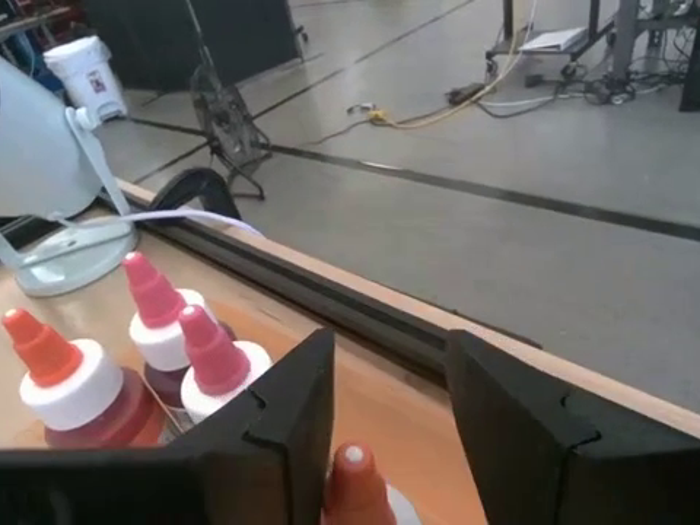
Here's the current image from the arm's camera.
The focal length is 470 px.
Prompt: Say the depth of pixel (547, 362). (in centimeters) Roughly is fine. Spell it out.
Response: Twenty-two centimetres

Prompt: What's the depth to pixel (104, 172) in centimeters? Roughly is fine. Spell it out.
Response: Thirty-eight centimetres

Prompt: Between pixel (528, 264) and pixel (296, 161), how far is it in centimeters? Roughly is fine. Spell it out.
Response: One hundred forty-four centimetres

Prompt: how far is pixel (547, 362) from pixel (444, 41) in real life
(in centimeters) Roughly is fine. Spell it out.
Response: Three hundred eighty-eight centimetres

